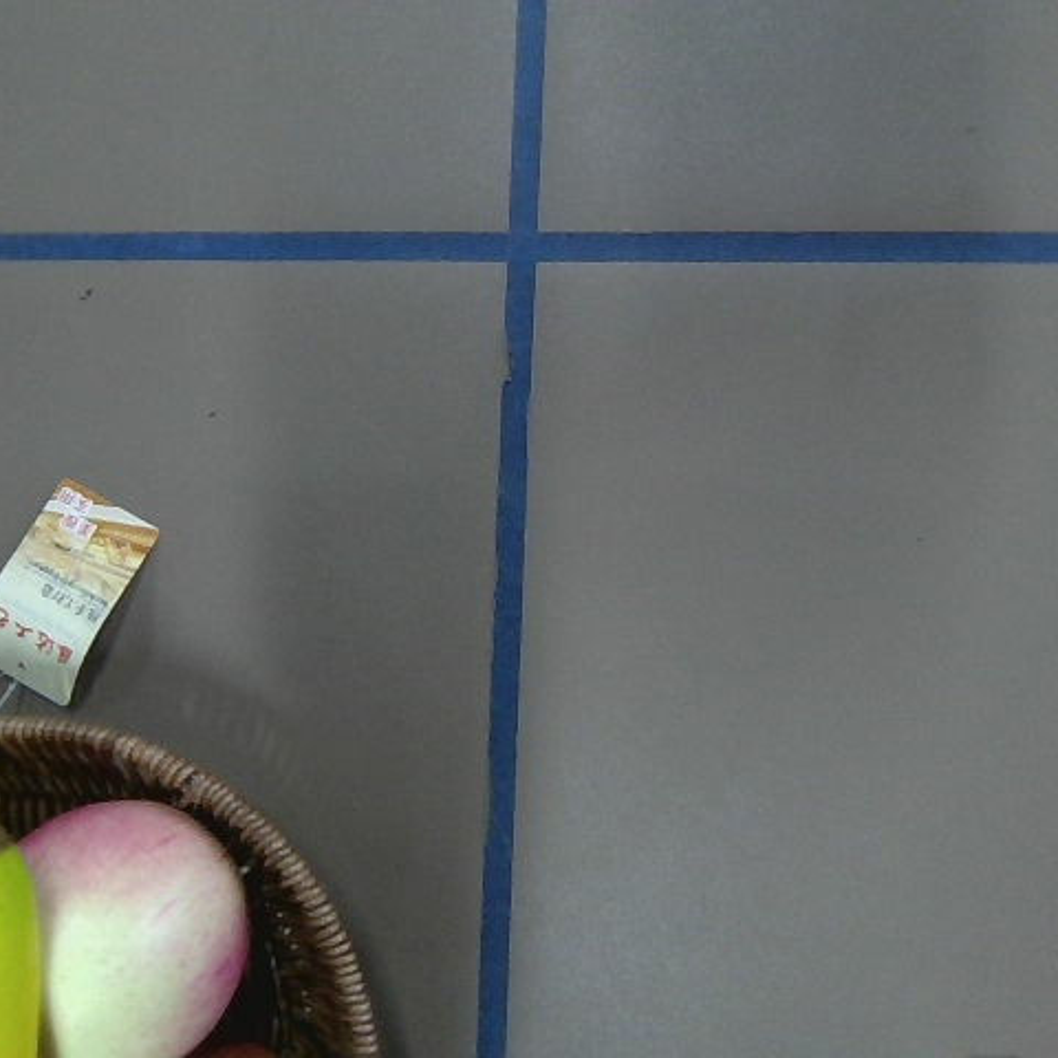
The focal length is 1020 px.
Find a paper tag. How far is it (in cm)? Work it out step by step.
Location: (84, 549)
Edges: (14, 675), (106, 502)
Size in the image = sqrt((106 - 14)**2 + (675 - 502)**2) = 196 px
Actual size ~ 7.0 cm
Distance from the camera = focal length * actual size / size in the image = 1020 * 7.0 / 196 = 36.4 cm
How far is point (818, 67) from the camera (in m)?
0.34
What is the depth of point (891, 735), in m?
0.34
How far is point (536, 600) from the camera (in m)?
0.35
